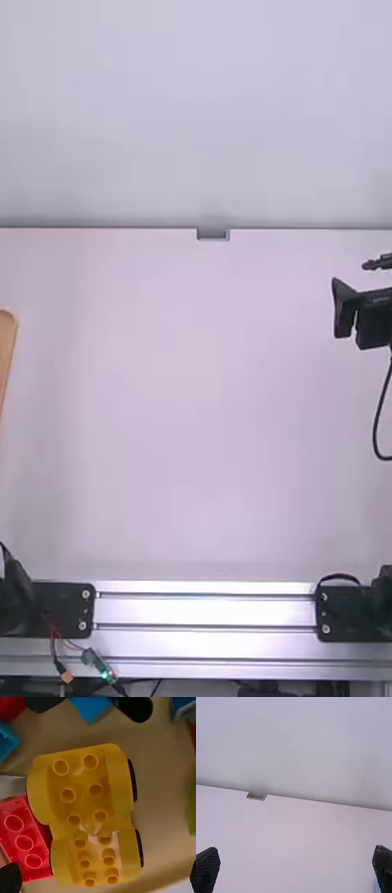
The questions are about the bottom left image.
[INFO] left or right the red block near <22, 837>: left
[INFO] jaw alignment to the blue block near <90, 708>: left by 1 centimeter, up by 8 centimeters
